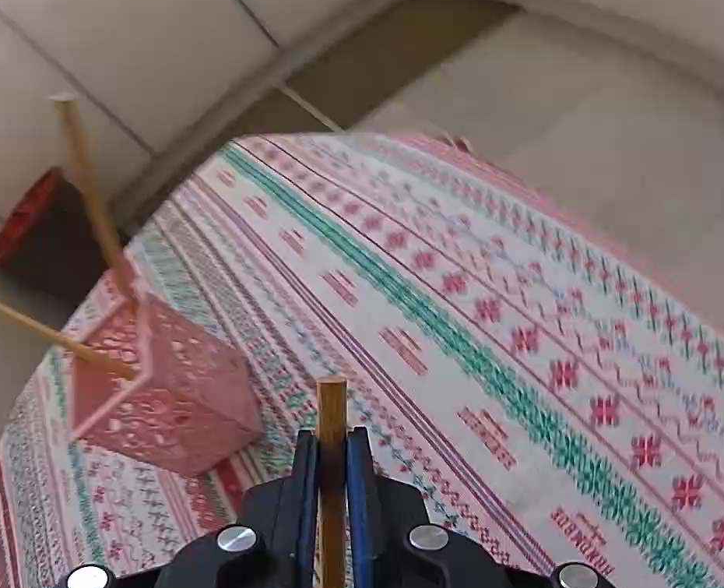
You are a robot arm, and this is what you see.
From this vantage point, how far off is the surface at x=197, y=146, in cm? 113
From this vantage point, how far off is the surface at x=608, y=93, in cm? 64
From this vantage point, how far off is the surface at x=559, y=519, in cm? 19
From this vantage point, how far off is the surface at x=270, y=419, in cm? 29
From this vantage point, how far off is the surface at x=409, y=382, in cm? 26
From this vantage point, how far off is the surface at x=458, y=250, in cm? 29
